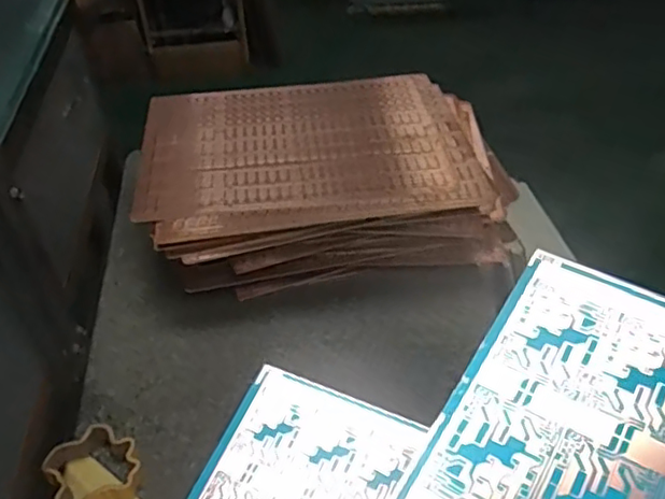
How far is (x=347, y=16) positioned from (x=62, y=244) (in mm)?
1908

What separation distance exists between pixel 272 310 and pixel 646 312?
0.388 metres

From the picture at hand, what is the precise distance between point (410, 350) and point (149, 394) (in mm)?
253

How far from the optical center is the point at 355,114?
76.1 centimetres

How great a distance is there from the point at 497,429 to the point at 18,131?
446 millimetres

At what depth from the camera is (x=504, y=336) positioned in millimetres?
387

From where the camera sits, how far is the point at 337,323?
0.668 m

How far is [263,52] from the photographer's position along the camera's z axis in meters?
2.019

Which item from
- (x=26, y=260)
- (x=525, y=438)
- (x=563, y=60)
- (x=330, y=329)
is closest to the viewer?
(x=525, y=438)

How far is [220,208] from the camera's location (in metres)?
0.642

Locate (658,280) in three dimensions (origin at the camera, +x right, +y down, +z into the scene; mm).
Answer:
(919, 87, 1842)

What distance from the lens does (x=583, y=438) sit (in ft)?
1.124

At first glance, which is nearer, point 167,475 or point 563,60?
point 167,475

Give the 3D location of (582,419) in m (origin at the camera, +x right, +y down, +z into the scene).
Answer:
(0.134, 0.091, 0.349)

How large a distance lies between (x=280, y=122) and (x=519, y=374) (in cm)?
46.7

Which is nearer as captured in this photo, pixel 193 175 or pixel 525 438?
pixel 525 438

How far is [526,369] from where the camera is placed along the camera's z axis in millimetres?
371

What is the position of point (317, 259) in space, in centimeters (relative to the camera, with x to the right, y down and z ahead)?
(-1.5, 1.1, 68.8)

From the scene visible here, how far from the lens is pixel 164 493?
1.767 ft

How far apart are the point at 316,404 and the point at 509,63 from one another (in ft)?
5.615

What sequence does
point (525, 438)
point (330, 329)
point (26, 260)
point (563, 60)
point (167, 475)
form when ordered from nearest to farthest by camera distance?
point (525, 438)
point (26, 260)
point (167, 475)
point (330, 329)
point (563, 60)

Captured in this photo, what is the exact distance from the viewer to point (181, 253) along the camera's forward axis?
62.7 centimetres

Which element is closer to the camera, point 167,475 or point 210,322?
point 167,475
